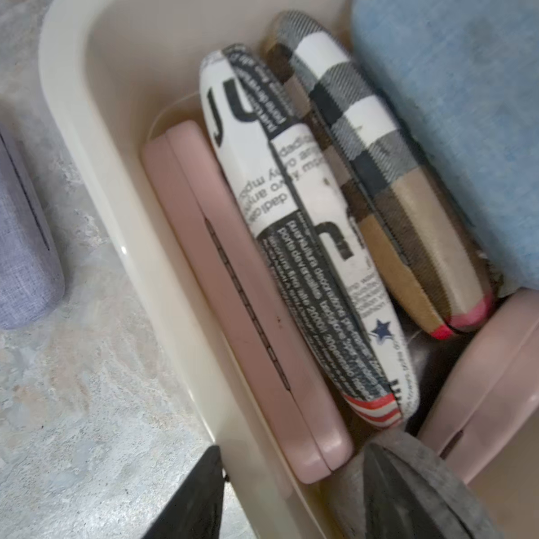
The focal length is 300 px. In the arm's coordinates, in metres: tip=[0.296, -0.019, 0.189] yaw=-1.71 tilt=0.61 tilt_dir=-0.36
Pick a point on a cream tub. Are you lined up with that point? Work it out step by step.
Cream tub: pixel (81, 154)
Spot straight below the gripper: (260, 373)
Error right in the image ≈ -0.073 m
Error up in the image ≈ 0.094 m
Image right, in the arm's axes = (cos(yaw), sin(yaw)) = (cos(-1.71), sin(-1.71)) = (-0.139, -0.990)
Image up, in the arm's axes = (-sin(yaw), cos(yaw)) = (0.990, -0.139)
Move = error right × image right + error up × image up = -0.073 × (-0.139, -0.990) + 0.094 × (0.990, -0.139) = (0.103, 0.059) m
New position = tip + move = (0.296, -0.019) + (0.103, 0.059) = (0.399, 0.040) m
Length of the move = √(0.103² + 0.059²) = 0.119 m
Lined up (within 0.02 m)? 0.119 ≥ 0.02, so no
